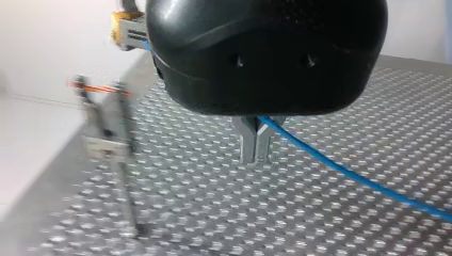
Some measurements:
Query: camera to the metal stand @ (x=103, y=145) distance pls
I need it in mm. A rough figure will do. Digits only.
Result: 242
